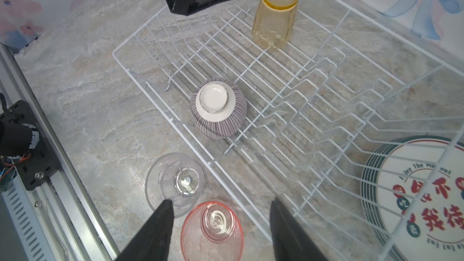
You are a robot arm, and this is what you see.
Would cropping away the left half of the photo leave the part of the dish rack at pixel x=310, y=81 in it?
yes
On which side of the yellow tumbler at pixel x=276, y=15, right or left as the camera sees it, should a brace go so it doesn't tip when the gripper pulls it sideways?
left
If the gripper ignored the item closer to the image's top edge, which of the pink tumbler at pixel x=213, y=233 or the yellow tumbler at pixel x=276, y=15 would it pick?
the pink tumbler
